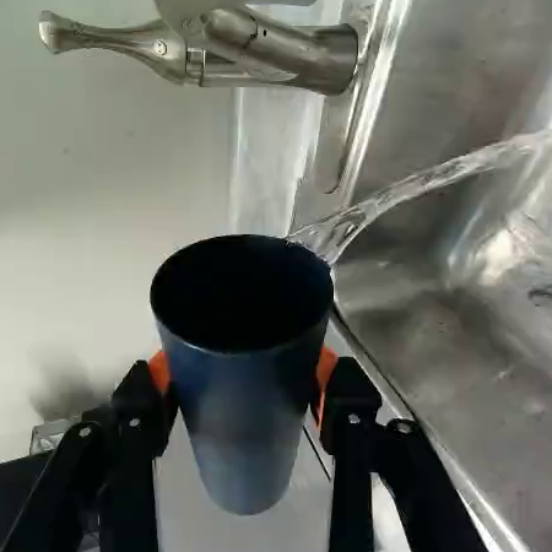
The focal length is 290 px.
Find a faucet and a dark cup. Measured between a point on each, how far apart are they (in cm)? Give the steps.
Faucet: pixel (210, 41), depth: about 17.7 cm
Dark cup: pixel (243, 301), depth: about 15.7 cm
Gap across the image: about 16.0 cm
Depth gap = 17.7 - 15.7 = 2.0 cm
Distance = sqrt(gap across the image^2 + depth gap^2) = sqrt(16.0^2 + 2.0^2) = 16.1 cm
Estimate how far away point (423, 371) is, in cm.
33.7
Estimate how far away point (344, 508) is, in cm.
9.1
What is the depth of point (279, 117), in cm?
37.7
